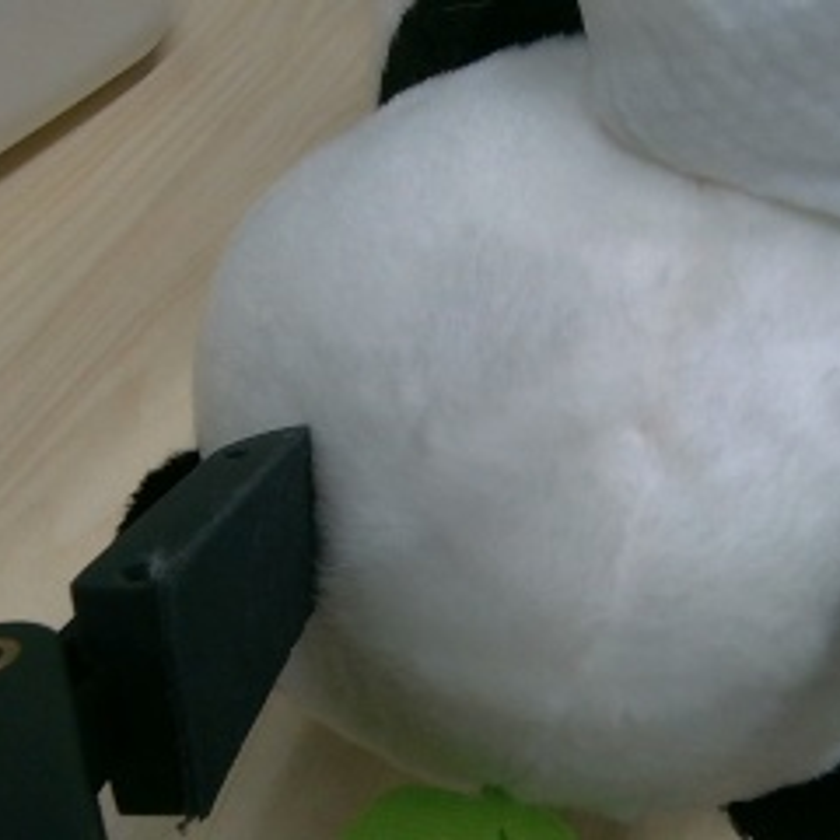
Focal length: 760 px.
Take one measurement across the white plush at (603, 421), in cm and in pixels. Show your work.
Physical size: about 8.2 cm
Edges: (396, 761), (741, 196)
Size in the image = sqrt((741 - 396)^2 + (761 - 196)^2) = 662 px
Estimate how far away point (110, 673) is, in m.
0.061
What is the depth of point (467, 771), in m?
0.092
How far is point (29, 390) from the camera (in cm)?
19.1
